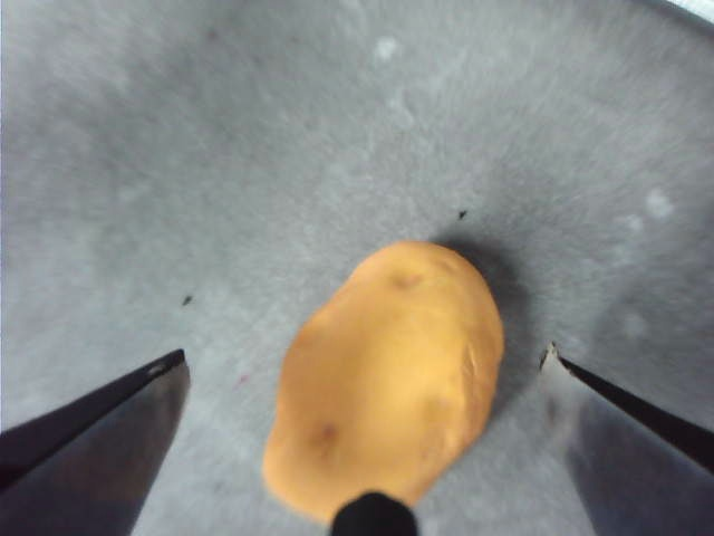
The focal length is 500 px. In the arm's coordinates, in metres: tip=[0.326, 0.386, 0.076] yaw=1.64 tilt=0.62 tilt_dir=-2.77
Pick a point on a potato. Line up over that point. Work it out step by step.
Potato: pixel (391, 369)
Spot straight below the gripper: (371, 364)
Offset right in the picture: about 0.005 m
Offset up in the picture: about -0.001 m
Picture right, in the arm's axes = (cos(yaw), sin(yaw)) = (cos(1.64), sin(1.64)) = (-0.069, 0.998)
Picture up, in the arm's axes = (-sin(yaw), cos(yaw)) = (-0.998, -0.069)
Move = offset right * picture right + offset up * picture up = 0.005 * (-0.069, 0.998) + (-0.001) * (-0.998, -0.069) = (0.001, 0.005) m
Goal = tip + move = (0.326, 0.386) + (0.001, 0.005) = (0.327, 0.391) m
Distance to move = sqrt(0.001^2 + 0.005^2) = 0.005 m
Lined up to begin with (within 0.02 m)? 0.005 < 0.02, so yes
